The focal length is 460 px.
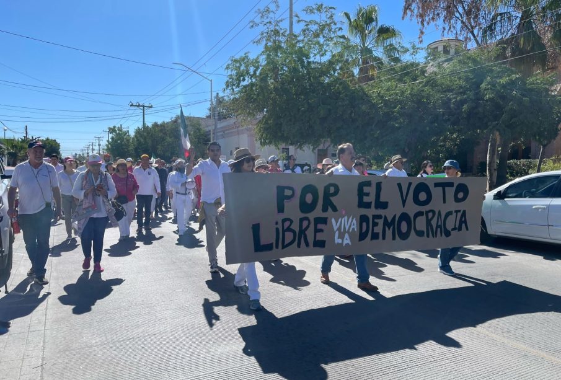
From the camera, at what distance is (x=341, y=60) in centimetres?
2012

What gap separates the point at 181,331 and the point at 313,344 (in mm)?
1336

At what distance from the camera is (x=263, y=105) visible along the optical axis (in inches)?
783

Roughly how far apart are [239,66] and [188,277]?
1547 cm

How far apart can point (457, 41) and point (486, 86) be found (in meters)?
7.55

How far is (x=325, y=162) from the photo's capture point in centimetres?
1005

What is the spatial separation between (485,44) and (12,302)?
65.1 feet

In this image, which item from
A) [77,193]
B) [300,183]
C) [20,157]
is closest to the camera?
[300,183]

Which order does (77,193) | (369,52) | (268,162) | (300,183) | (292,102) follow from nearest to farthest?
(300,183) < (77,193) < (268,162) < (292,102) < (369,52)

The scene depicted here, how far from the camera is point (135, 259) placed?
7984mm

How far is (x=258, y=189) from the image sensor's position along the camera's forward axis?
5133mm

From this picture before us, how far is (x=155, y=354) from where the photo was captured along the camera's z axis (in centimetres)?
400

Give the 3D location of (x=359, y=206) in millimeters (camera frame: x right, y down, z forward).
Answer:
(1004, 213, 5848)

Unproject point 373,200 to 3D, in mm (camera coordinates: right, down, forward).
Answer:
(1206, 137, 5949)

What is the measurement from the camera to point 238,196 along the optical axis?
5.02 m

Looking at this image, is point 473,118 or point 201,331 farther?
point 473,118

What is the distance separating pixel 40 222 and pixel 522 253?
27.2 ft

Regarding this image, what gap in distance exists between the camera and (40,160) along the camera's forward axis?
617cm

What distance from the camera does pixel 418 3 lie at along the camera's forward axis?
21516 millimetres

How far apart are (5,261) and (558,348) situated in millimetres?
6075

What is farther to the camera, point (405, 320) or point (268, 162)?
point (268, 162)

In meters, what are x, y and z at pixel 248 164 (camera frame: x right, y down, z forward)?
(-0.39, -0.31, 5.55)

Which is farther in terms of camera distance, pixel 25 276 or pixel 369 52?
pixel 369 52
